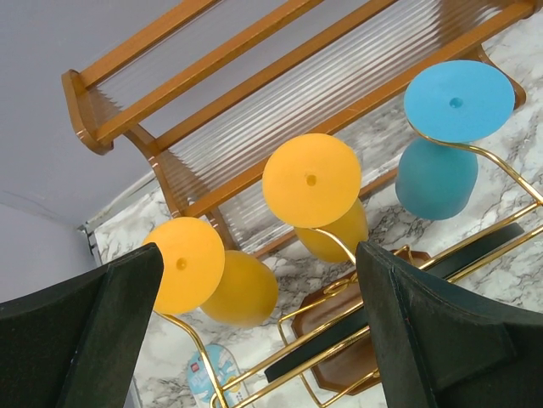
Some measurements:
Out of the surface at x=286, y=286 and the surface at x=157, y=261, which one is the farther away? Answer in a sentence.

Between the surface at x=286, y=286 and the surface at x=157, y=261, the more distant from the lens is the surface at x=286, y=286.

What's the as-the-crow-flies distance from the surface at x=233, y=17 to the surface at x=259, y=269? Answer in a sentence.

Between the surface at x=233, y=17 and the surface at x=259, y=269, the distance is 26.5 cm.

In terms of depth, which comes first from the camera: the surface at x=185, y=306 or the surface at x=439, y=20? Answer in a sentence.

For the surface at x=185, y=306 versus the surface at x=439, y=20, closer to the camera is the surface at x=185, y=306.

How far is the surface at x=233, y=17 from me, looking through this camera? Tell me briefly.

The camera depth at the surface at x=233, y=17 is 34.2 cm.

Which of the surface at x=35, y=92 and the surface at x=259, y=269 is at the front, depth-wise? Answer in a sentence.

For the surface at x=35, y=92 versus the surface at x=259, y=269, closer to the camera is the surface at x=259, y=269.

